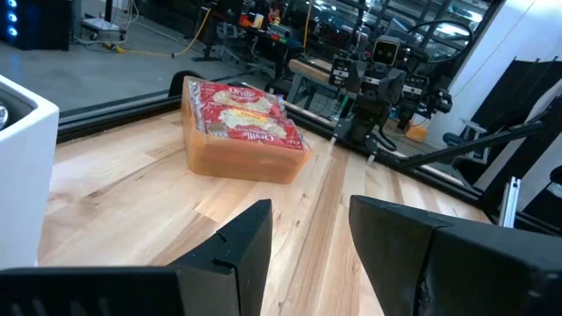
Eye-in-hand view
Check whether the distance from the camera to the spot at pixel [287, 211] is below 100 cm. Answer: Yes
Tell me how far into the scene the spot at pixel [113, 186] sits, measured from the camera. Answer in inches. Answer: 12.8
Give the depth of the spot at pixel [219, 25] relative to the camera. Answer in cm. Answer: 380.5
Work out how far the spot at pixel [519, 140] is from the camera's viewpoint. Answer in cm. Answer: 68.3
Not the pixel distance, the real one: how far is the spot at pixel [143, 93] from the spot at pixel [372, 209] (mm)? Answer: 2715
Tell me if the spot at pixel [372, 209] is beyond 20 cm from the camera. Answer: No
